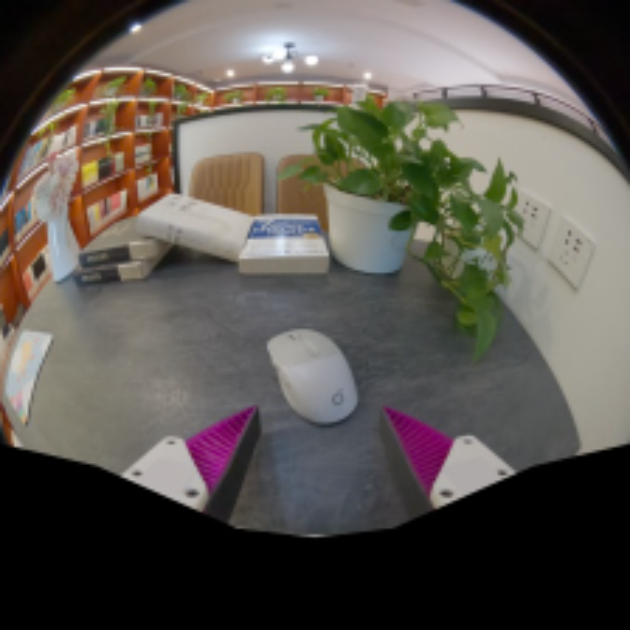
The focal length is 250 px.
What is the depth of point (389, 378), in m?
0.24
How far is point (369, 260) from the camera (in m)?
0.38
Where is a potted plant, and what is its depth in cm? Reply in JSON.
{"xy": [383, 172], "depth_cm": 25.1}
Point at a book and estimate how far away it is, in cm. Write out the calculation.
Pixel: (277, 243)
Edge pixels: (245, 245), (323, 242)
Span in pixels = sqrt((323 - 245)^2 + (245 - 242)^2) = 78 px
Actual span: about 13.4 cm
Depth = focal length * actual span / span in pixels = 250 * 13.4 / 78 = 42.9 cm
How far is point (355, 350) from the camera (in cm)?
27.1
